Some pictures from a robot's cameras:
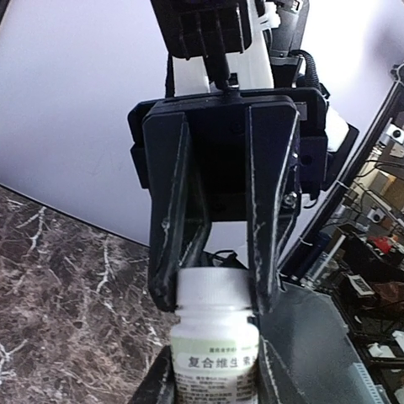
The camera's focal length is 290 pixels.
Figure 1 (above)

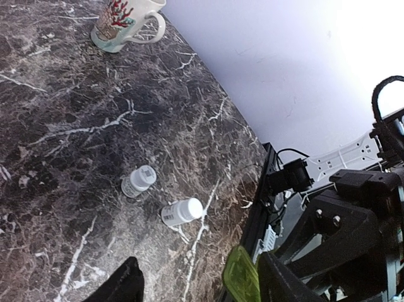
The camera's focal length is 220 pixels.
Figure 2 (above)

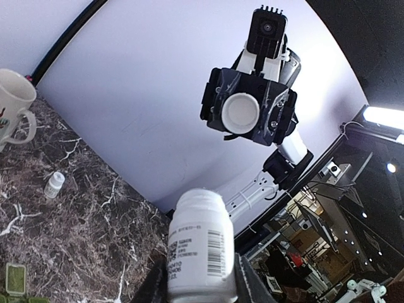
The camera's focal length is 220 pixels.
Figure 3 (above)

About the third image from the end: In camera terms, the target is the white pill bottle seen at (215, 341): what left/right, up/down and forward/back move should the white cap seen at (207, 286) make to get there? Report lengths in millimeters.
right 2 mm / down 15 mm / back 7 mm

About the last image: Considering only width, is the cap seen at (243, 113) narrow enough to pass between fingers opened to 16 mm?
no

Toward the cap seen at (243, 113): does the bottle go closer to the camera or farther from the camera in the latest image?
farther

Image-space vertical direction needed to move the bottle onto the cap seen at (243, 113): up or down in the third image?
up

